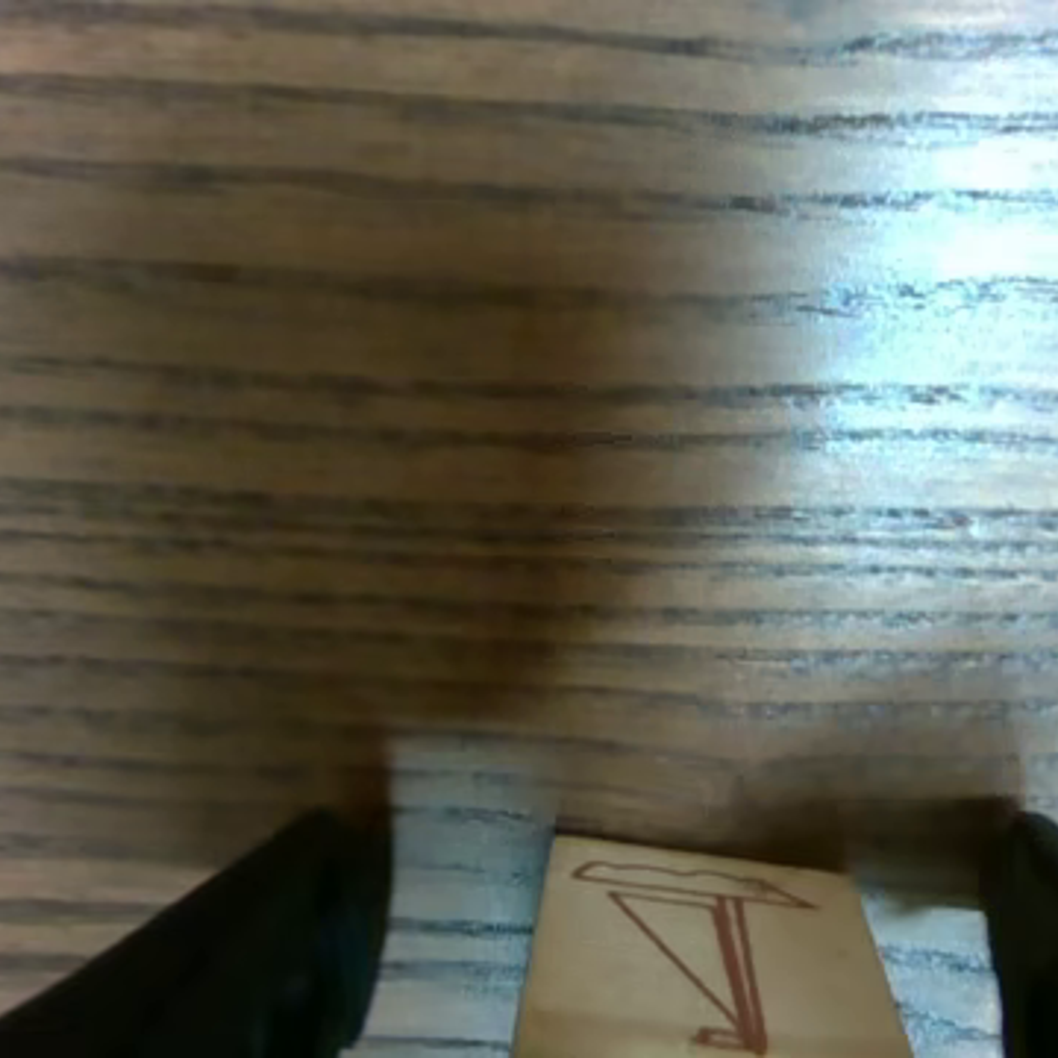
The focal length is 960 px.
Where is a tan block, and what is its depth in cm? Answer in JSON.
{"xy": [703, 956], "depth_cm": 8.1}
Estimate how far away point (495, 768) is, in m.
0.096
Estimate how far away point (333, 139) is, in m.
0.084
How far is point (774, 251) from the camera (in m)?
0.085
